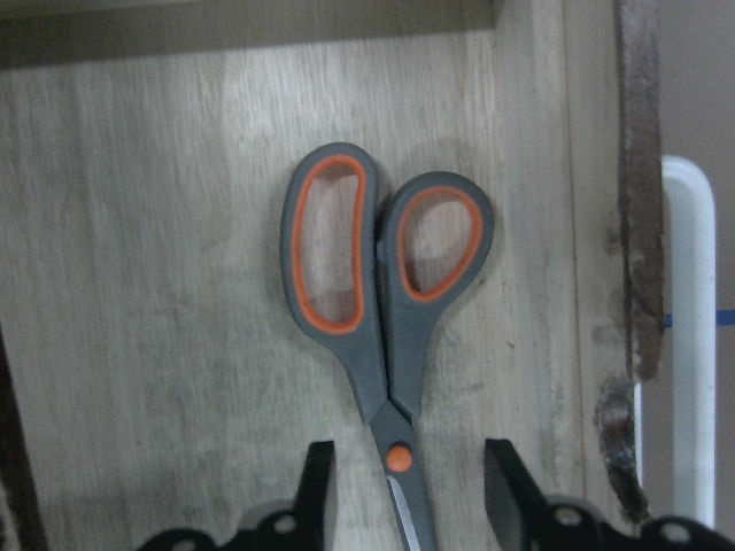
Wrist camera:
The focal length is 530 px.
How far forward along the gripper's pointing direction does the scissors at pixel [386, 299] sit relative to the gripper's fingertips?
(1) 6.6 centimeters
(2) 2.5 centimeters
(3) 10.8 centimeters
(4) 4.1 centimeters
(4)
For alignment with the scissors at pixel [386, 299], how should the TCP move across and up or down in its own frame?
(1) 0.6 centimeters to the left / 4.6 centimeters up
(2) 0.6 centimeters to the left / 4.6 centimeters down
(1)
